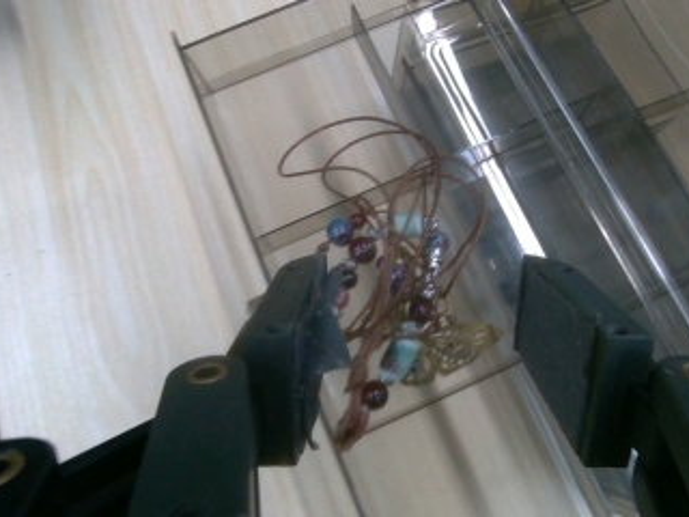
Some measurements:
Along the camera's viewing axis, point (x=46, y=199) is 9.7 inches out.
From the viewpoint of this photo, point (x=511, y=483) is 8.2 inches away.
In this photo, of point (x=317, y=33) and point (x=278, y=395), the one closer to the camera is point (x=278, y=395).
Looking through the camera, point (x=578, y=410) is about 2.9 inches away.
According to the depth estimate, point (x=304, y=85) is 10.3 inches from the camera.
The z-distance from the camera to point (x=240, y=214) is 9.6 inches.
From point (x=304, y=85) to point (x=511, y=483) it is 9.0 inches.
